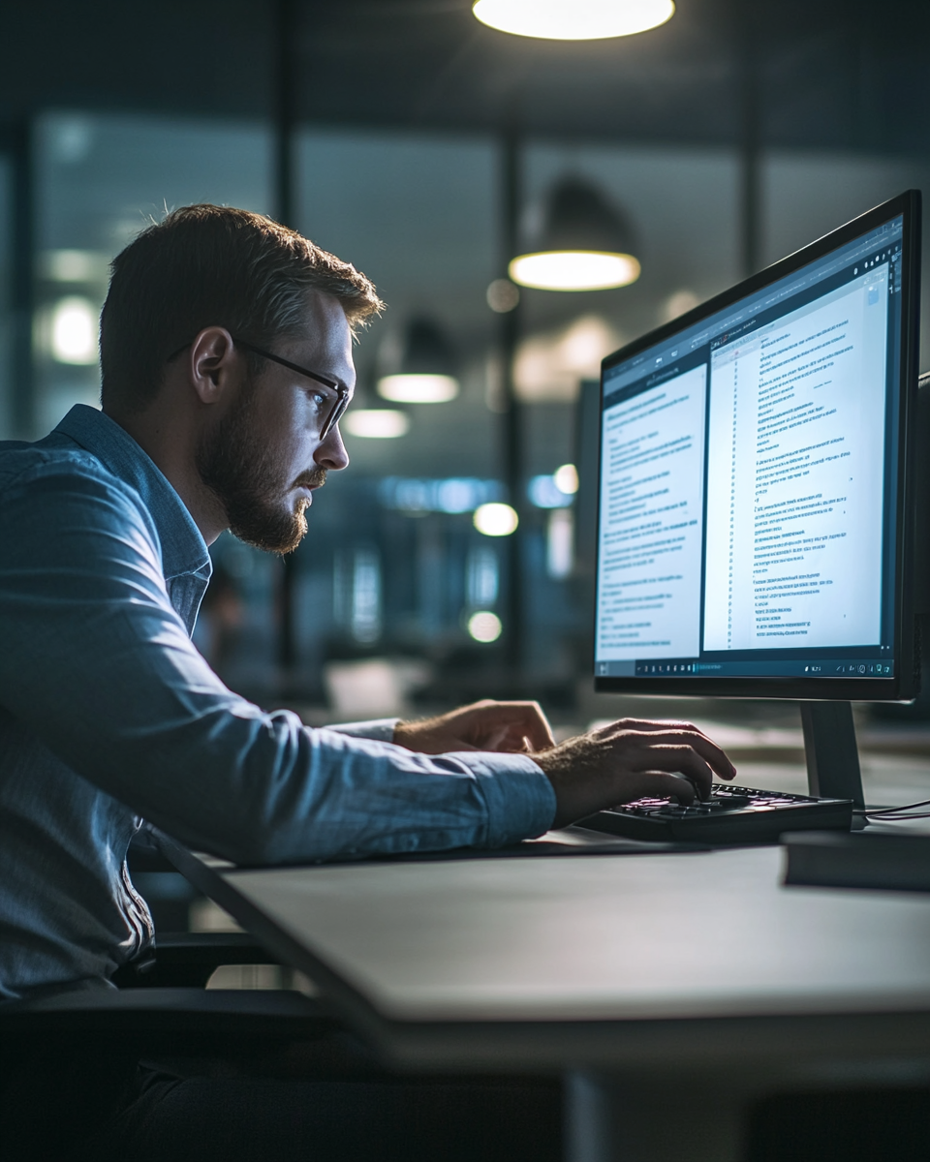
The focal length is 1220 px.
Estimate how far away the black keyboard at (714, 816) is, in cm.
100.8
